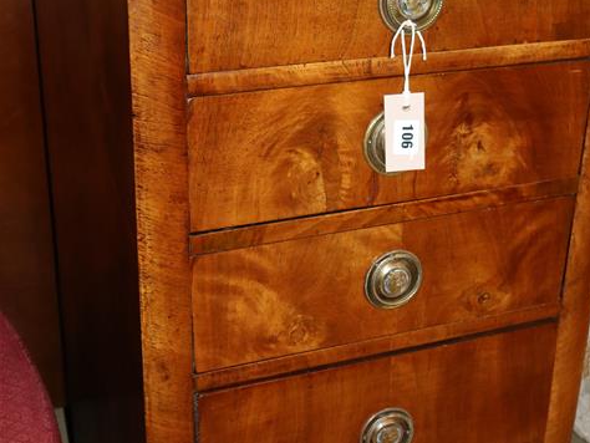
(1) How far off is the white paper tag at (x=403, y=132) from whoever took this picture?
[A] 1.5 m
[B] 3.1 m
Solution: A
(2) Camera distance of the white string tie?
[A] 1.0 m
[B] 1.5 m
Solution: B
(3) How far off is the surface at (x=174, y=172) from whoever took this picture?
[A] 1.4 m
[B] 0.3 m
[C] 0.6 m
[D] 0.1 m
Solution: A
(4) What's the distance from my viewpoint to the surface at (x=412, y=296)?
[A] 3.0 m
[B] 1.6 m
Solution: B
